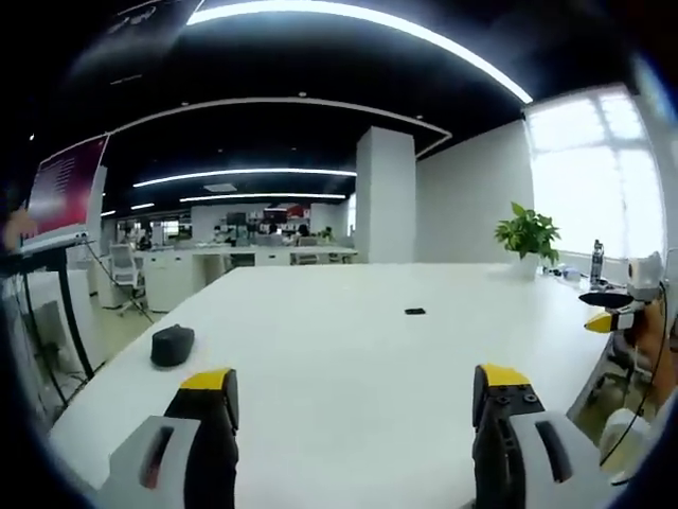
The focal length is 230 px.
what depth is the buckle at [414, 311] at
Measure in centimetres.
~44.1 cm
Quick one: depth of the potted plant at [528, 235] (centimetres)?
~80.5 cm
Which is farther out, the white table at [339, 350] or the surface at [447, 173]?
the surface at [447, 173]
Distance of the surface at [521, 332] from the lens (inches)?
~11.7 in
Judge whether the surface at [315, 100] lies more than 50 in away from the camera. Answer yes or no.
yes
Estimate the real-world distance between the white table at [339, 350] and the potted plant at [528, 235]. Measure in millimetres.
~1040 mm
